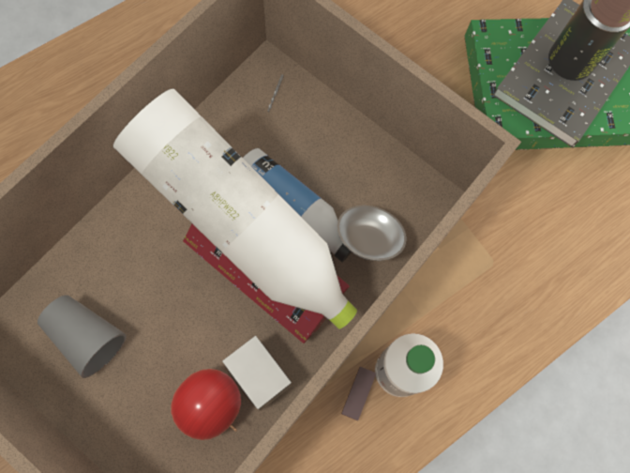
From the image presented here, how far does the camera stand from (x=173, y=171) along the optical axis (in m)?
0.646

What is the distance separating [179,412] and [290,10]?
20.40 inches

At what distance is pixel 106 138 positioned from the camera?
773 mm

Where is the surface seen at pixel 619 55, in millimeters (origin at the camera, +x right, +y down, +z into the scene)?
(432, -256, 887)

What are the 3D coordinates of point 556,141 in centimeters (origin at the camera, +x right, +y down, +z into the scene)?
(34.1, -13.4, 88.5)

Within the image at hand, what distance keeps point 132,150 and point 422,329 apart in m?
0.426

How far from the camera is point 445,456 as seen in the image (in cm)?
157.6

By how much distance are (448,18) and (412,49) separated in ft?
0.269

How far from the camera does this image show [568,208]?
883mm

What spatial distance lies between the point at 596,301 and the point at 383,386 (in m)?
0.317

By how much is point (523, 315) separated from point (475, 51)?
382mm

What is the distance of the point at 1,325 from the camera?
31.94 inches

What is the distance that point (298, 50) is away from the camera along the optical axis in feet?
2.950

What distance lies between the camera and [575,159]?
90.6 centimetres

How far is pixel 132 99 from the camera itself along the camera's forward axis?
763 mm

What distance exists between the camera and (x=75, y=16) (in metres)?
1.911

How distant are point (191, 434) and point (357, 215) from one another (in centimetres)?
33.6

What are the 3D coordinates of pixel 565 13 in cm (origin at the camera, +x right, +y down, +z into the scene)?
(36.2, -32.2, 90.5)
